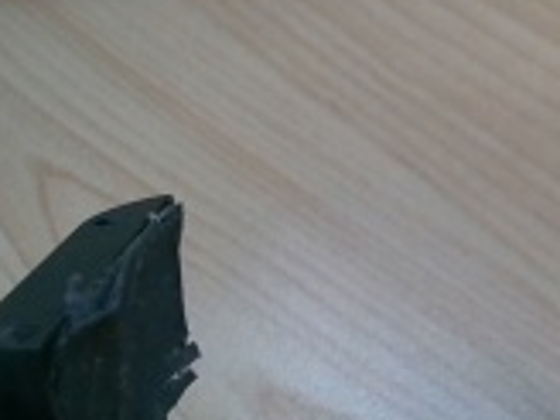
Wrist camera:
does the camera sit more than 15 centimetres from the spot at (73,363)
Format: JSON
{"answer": false}
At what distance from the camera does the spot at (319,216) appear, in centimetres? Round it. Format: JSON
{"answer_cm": 15}
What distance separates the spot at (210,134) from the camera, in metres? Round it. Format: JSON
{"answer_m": 0.17}
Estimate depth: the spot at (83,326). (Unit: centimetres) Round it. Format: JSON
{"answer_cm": 7}
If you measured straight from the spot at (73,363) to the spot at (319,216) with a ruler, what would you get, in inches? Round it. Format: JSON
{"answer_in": 3}
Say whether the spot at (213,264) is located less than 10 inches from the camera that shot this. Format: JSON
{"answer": true}
